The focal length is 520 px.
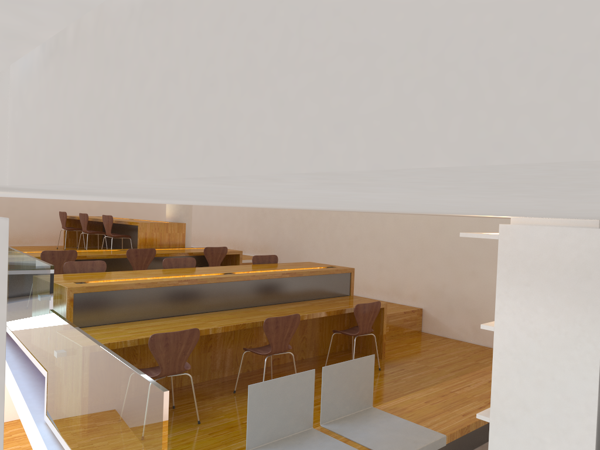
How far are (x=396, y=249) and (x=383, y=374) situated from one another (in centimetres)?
257

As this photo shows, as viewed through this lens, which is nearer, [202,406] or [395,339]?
[202,406]

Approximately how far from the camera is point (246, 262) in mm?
8844

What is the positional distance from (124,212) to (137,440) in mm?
9368

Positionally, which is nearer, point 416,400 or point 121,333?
point 416,400

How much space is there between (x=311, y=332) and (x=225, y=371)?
110 cm

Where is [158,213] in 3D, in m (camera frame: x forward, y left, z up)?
(11.70, 3.19, 0.26)

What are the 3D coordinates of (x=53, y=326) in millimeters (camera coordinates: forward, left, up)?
(3645, 1732, -713)

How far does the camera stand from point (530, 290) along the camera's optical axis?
176cm

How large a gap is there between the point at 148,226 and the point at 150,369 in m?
4.20

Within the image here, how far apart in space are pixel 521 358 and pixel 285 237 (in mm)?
7320

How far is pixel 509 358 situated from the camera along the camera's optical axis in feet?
5.94

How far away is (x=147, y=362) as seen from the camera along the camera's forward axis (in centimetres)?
424

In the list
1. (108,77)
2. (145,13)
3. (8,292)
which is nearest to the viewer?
(145,13)

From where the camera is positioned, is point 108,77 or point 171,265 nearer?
point 108,77

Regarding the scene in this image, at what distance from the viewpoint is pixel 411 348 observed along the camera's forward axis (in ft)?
19.8

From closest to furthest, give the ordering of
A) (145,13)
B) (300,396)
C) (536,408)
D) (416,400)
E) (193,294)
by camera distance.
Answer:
(145,13), (536,408), (300,396), (416,400), (193,294)

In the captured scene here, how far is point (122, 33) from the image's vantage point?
0.88 feet

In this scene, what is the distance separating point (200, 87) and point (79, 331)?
3271 mm

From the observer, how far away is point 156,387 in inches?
87.8

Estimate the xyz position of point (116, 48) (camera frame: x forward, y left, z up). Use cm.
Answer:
(27, 10, 9)

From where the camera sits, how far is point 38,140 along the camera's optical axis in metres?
0.37

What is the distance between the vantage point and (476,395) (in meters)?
3.53
